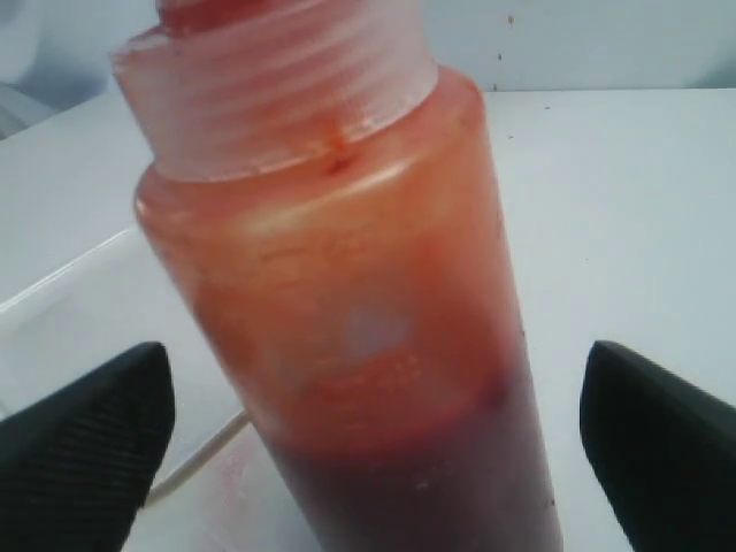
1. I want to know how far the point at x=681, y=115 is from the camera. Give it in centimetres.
Somewhere near 39.6 centimetres.
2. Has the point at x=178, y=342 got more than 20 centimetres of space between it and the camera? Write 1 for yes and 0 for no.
1
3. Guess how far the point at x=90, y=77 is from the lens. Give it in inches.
41.0 inches or so.
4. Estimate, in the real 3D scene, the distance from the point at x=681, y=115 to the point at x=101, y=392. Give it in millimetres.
About 419 millimetres.
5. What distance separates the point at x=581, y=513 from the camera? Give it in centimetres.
Around 18.6 centimetres.
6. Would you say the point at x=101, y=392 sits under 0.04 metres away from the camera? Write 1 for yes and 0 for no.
0
